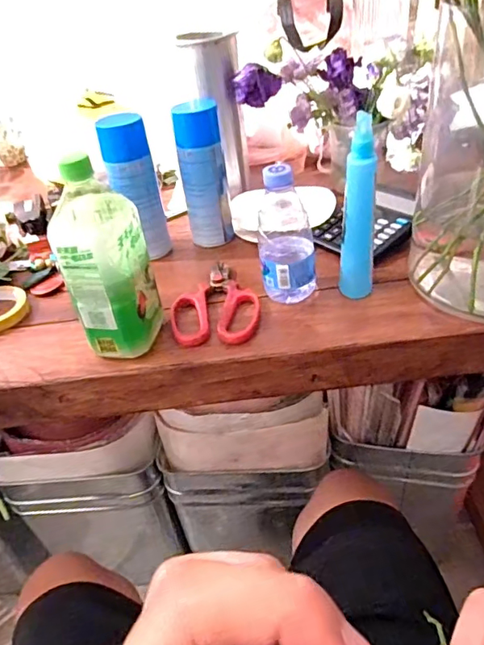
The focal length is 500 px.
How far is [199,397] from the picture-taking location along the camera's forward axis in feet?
1.902

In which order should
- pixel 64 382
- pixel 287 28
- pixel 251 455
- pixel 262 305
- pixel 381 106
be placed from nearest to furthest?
pixel 64 382 < pixel 262 305 < pixel 381 106 < pixel 251 455 < pixel 287 28

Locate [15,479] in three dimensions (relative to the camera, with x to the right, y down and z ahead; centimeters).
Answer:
(-38.0, 26.3, 83.6)

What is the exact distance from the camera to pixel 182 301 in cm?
62.5

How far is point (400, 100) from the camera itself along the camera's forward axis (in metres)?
0.667

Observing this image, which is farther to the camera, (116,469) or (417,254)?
(116,469)

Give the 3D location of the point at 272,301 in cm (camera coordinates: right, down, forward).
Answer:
(3.8, -2.6, 62.1)

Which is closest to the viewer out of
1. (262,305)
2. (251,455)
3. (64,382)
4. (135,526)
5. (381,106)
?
(64,382)

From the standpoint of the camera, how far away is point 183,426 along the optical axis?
78.3cm

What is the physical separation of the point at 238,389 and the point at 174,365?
8.1cm

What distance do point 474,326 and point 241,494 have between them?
52.2cm

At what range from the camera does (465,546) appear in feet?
3.570

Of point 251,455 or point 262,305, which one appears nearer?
point 262,305

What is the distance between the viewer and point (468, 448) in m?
0.812

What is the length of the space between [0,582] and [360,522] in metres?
0.889

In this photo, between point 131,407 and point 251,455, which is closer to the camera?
point 131,407

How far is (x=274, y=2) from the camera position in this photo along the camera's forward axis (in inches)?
39.79

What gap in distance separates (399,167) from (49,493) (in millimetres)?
800

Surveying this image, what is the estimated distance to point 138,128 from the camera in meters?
0.650

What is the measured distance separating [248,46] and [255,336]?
0.766m

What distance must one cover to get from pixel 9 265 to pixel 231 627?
0.744 metres

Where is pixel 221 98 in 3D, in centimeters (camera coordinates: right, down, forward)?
(-3.2, -34.8, 77.6)

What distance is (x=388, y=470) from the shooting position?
0.883 meters
